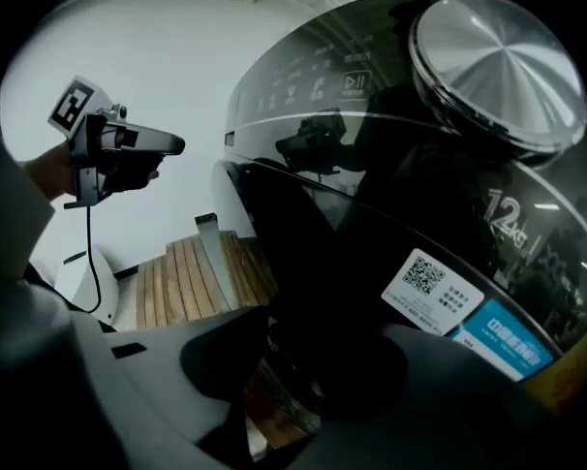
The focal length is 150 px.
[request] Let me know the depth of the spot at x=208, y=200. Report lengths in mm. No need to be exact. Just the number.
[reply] 1289
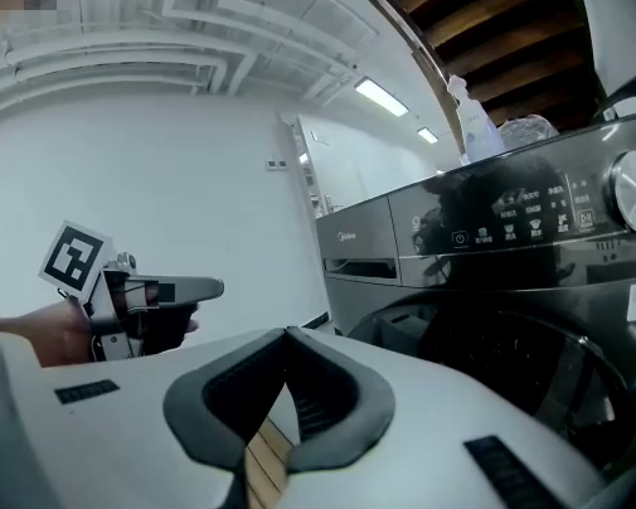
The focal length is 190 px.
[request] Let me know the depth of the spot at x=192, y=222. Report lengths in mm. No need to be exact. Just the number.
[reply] 1072
